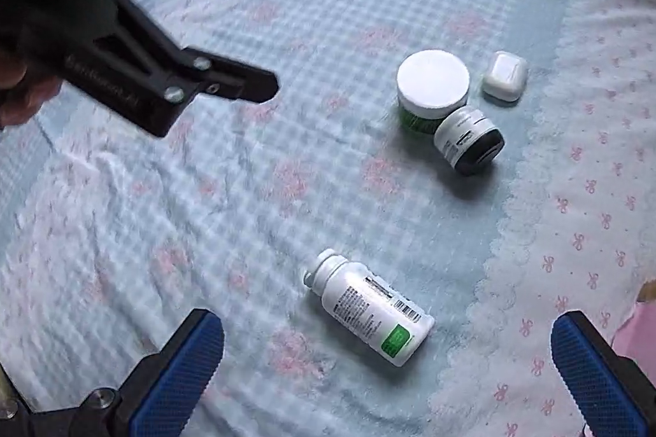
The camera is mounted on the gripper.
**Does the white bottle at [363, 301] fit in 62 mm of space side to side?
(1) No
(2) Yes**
(2)

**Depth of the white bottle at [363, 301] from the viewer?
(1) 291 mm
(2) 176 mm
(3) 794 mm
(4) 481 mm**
(1)

